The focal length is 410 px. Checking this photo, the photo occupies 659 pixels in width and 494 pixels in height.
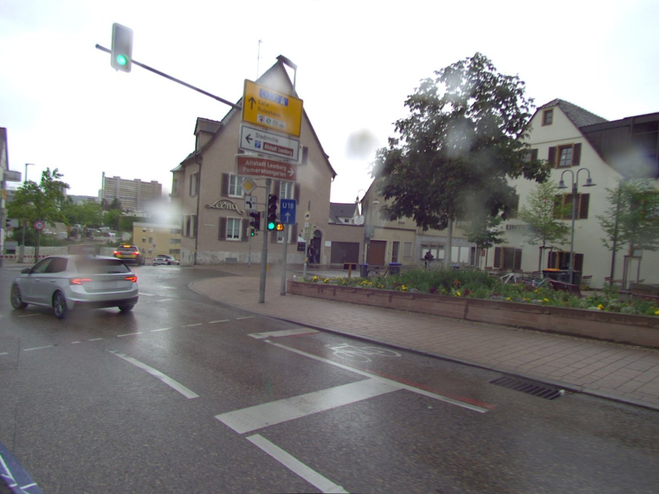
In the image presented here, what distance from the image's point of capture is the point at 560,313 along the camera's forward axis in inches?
297

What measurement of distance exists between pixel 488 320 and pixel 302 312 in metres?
4.49

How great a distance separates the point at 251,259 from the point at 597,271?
22.6 meters

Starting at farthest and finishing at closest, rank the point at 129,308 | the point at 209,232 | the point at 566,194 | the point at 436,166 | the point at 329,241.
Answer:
the point at 329,241 > the point at 209,232 > the point at 566,194 > the point at 436,166 > the point at 129,308

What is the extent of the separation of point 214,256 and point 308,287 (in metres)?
18.1

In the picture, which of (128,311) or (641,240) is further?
(641,240)

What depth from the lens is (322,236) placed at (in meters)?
35.1

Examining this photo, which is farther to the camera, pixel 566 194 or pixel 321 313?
pixel 566 194

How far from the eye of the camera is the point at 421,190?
1332cm

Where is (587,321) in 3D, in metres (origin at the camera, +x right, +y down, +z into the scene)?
(4.44, 1.24, 7.17)

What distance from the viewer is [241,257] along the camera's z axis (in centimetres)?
3147

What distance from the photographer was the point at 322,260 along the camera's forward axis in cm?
3516

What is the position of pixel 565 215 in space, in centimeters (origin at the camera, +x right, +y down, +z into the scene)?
(1200, -158, 2118)

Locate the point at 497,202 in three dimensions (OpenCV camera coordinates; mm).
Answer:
(4590, -1171, 11322)

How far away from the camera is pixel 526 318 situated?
26.4ft

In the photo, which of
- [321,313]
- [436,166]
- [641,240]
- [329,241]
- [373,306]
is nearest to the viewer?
[321,313]

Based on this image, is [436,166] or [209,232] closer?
[436,166]

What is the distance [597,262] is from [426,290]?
16074 mm

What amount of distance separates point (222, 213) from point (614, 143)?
2473cm

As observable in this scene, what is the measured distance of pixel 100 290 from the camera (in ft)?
28.9

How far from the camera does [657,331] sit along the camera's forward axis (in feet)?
21.2

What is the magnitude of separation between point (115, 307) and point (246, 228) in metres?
22.7

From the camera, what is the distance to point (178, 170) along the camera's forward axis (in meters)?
34.8
